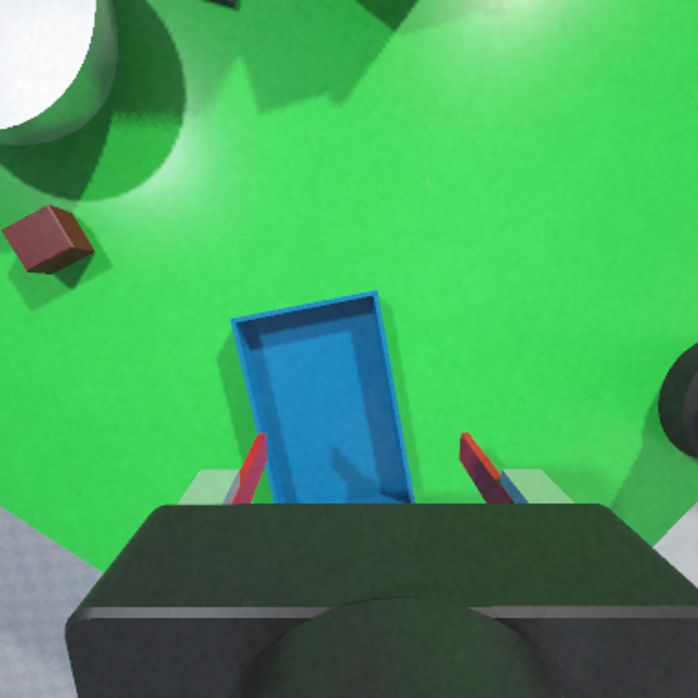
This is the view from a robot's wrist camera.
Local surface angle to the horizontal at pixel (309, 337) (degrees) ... 0
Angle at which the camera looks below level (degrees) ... 81
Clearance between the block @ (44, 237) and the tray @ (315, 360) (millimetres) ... 93
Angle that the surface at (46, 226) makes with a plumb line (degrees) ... 89
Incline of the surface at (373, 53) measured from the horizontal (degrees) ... 0
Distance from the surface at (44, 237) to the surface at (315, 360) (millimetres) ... 164
